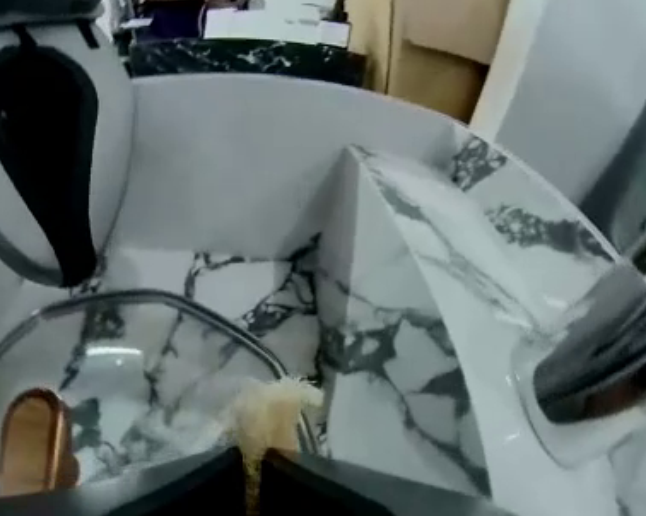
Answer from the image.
Is the camera more than 100 mm away from pixel (310, 129)? Write 1 for yes and 0 for no. -> 1
In terms of depth, which comes first from the camera: pixel (388, 257) or pixel (202, 175)? -> pixel (388, 257)
i need the depth for pixel (205, 207)
(Unit: mm) Leave out the unit. -> 235
